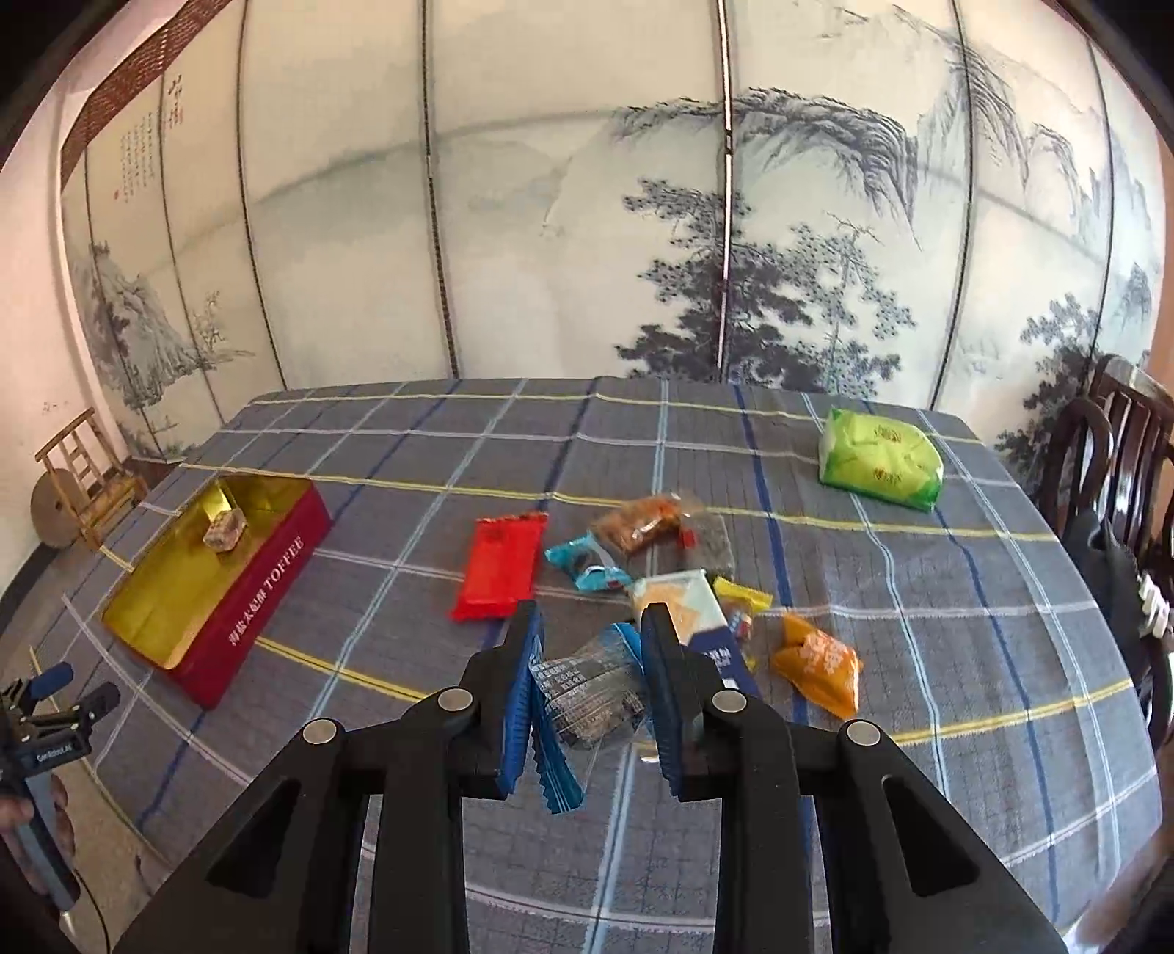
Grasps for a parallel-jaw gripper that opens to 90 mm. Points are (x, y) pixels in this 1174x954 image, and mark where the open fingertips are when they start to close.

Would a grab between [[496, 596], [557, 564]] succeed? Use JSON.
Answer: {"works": false, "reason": "finger_hits_object"}

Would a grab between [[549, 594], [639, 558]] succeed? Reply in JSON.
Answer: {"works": true}

